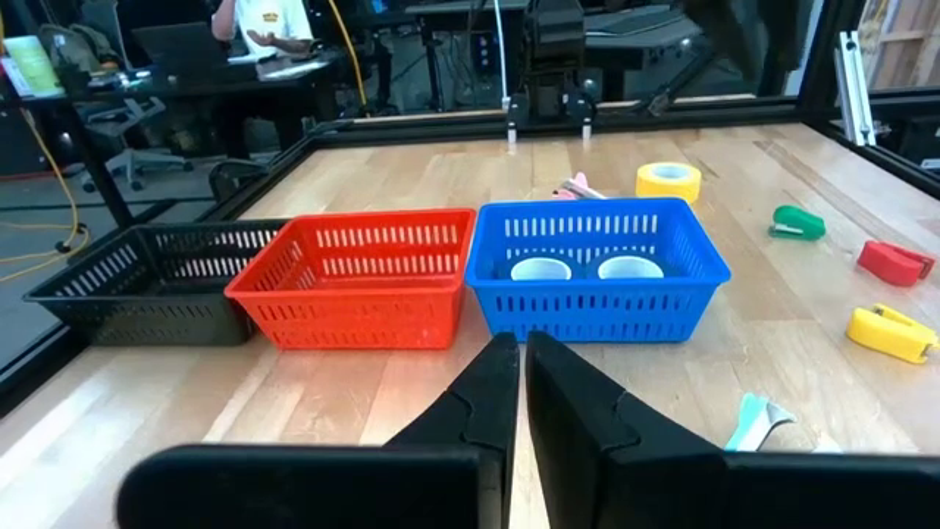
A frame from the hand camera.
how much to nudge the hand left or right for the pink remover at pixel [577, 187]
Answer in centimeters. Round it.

Right: 9 cm

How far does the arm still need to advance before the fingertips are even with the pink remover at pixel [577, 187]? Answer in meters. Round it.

0.39 m

